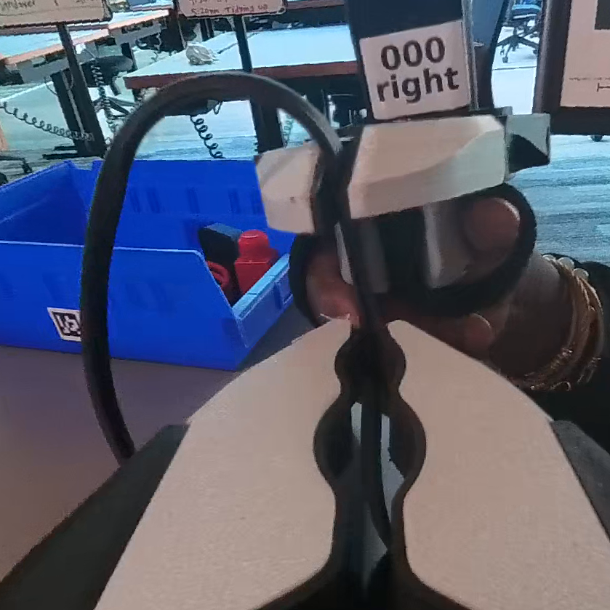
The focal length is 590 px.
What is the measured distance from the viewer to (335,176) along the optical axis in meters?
0.12

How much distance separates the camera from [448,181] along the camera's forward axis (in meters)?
0.12

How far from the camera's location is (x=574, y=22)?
533 millimetres

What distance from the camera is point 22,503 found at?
0.36m

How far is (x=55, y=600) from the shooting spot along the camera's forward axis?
0.224 feet

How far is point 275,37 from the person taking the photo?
95.41 inches
